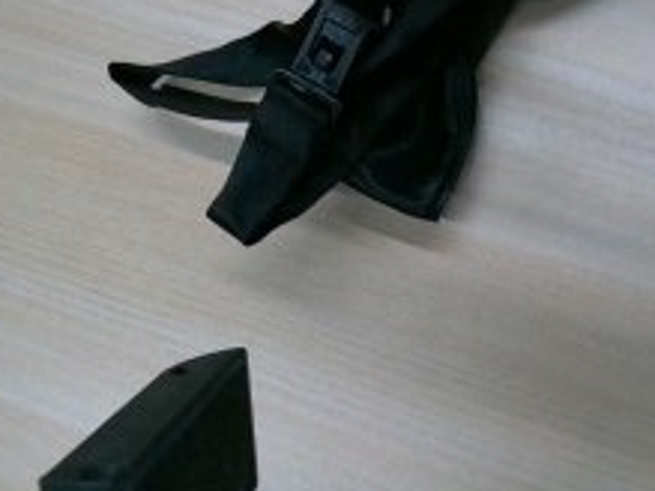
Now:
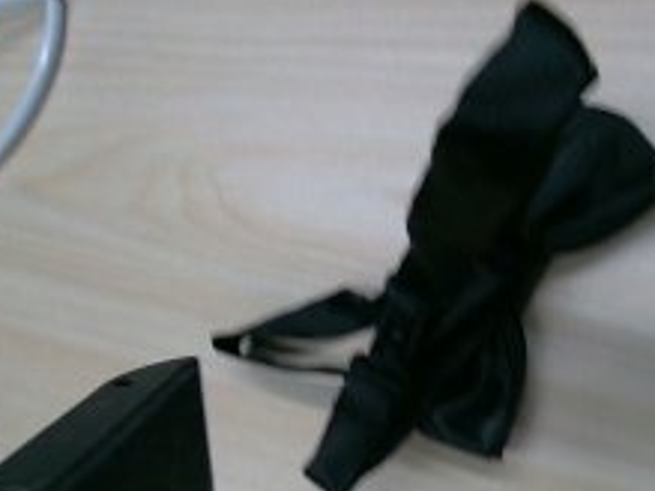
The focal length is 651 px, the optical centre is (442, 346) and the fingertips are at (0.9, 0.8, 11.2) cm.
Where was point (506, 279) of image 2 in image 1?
[463, 0]
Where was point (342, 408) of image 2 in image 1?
[254, 136]
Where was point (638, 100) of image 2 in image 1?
out of view
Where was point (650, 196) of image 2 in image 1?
out of view
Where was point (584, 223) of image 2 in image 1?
out of view
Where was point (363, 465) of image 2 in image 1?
[278, 211]
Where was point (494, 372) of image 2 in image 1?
[439, 120]
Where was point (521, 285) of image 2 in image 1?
[479, 23]
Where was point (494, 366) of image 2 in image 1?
[439, 114]
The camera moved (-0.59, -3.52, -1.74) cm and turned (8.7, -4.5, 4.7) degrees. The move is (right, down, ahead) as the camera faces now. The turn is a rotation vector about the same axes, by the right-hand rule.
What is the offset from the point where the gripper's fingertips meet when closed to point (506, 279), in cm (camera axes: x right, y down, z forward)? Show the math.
In image 1: (463, 0)
Lens distortion: small
With the camera's turn undone = (463, 0) rotated by (-8.7, 4.5, -4.7) degrees = (489, 115)
Parallax in y = 115 - 279 = -164 px
Pixels from centre = 115 - 346 = -231 px
Depth = (focal length × move down - pixels from centre × move ahead) / parallax = (651 × (-3.52) - (-231) × (-1.74)) / (-164) = (-2291.52 - 401.94) / (-164) = -2693.46 / (-164) = 16.4 cm
Right of the camera = (x - centre x) × depth / focal length = (506 - 442) × 16.4 / 651 = 1.6 cm
Down from the camera = (y - centre y) × depth / focal length = (279 - 346) × 16.4 / 651 = -1.7 cm
Offset = (right, down, depth) - fingertips = (1.6, -1.7, 16.4) - (0.9, 0.8, 11.2) = (0.7, -2.5, 5.2) cm
Is that point where the fingertips would close? no
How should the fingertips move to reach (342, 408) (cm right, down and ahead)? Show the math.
In image 1: (254, 136)
Lens distortion: small
With the camera's turn undone = (254, 136) rotated by (-8.7, 4.5, -4.7) degrees = (302, 257)
Parallax in y = 257 - 408 = -151 px
Pixels from centre = 257 - 346 = -89 px
Depth = (focal length × move down - pixels from centre × move ahead) / parallax = (651 × (-3.52) - (-89) × (-1.74)) / (-151) = (-2291.52 - 154.86) / (-151) = -2446.38 / (-151) = 16.2 cm
Right of the camera = (x - centre x) × depth / focal length = (342 - 442) × 16.2 / 651 = -2.5 cm
Down from the camera = (y - centre y) × depth / focal length = (408 - 346) × 16.2 / 651 = 1.5 cm
Offset = (right, down, depth) - fingertips = (-2.5, 1.5, 16.2) - (0.9, 0.8, 11.2) = (-3.4, 0.7, 5.0) cm
Is that point where the fingertips would close? no
